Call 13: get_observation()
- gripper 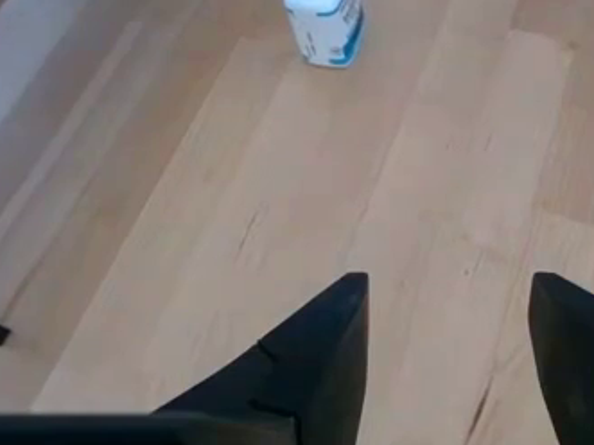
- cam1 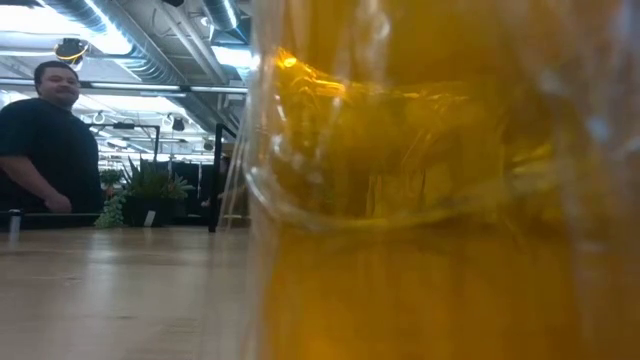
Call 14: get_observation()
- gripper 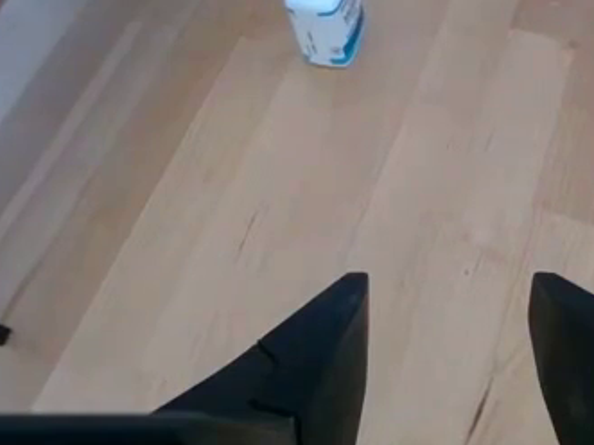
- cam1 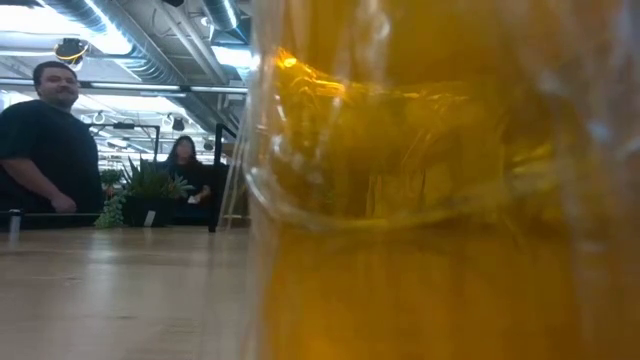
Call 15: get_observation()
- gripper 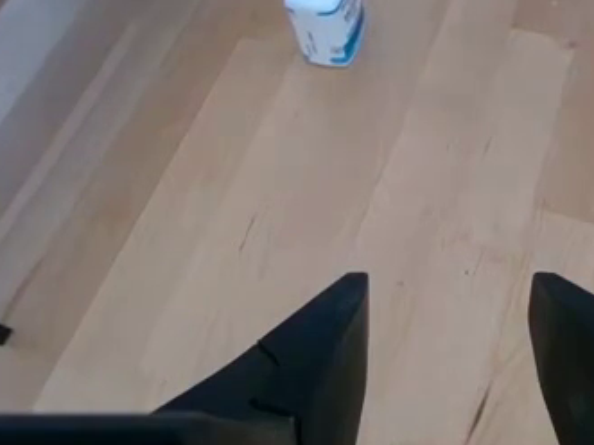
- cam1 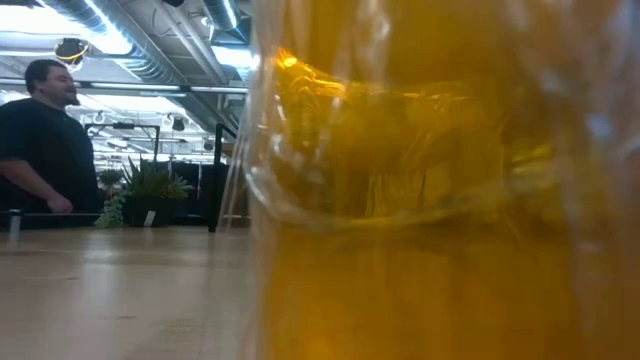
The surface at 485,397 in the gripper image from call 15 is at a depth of 30 cm.
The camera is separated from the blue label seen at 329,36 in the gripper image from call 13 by 38 cm.
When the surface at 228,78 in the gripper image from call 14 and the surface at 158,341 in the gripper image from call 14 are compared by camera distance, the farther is the surface at 228,78 in the gripper image from call 14.
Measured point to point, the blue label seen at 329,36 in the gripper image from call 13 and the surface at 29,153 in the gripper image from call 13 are 23 cm apart.
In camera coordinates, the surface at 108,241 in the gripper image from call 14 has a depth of 40 cm.
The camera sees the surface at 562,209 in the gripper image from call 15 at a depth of 33 cm.
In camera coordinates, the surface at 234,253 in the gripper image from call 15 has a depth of 37 cm.
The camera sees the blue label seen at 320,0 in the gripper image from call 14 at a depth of 35 cm.
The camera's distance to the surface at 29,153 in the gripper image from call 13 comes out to 44 cm.
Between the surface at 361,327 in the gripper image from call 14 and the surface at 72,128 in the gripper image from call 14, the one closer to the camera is the surface at 361,327 in the gripper image from call 14.
